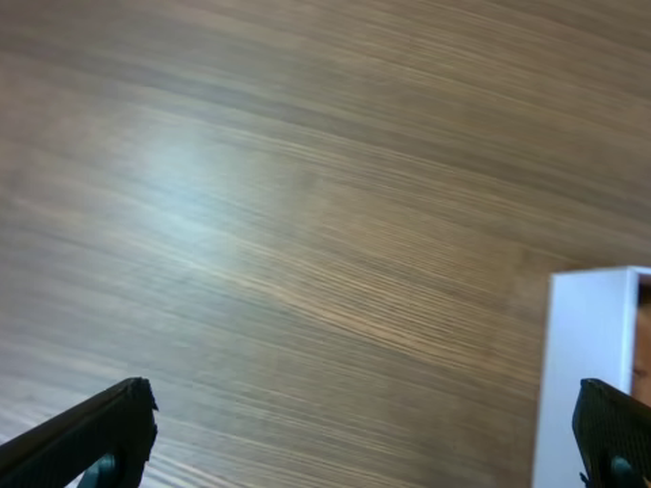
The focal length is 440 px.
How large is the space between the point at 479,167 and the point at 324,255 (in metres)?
0.134

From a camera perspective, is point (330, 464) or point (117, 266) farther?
point (117, 266)

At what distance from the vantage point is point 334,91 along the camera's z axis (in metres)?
0.337

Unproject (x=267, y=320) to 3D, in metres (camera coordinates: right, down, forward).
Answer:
(-0.040, 0.054, 0.318)

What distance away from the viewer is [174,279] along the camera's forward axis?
1.065ft

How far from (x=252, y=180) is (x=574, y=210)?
24.2 cm

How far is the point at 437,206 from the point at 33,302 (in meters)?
0.296

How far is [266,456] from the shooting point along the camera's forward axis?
1.003 feet

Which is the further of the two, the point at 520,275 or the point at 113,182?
the point at 113,182

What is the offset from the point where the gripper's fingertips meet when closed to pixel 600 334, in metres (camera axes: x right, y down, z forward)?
(0.151, 0.019, 0.145)

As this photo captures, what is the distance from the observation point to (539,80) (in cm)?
33.1

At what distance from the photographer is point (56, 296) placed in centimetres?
32.7

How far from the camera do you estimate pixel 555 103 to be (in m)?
0.328

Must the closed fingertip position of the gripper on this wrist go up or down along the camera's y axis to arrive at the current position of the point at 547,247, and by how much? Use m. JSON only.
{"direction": "up", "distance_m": 0.031}

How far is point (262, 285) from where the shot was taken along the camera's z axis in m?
0.321

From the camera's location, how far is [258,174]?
0.331 metres

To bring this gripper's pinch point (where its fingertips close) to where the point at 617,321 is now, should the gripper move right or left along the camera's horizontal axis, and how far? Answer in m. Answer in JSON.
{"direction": "right", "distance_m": 0.152}

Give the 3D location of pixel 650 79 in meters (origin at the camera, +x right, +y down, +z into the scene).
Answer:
(0.260, -0.132, 0.326)

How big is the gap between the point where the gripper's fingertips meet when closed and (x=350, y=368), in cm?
22.2

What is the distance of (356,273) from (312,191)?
6.8 centimetres

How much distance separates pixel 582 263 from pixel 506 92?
14.3 cm

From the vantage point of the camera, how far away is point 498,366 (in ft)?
1.001

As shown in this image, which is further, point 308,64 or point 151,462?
point 308,64

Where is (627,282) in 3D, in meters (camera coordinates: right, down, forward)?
(0.164, 0.021, 0.224)

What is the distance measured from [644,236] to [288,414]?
0.969 feet
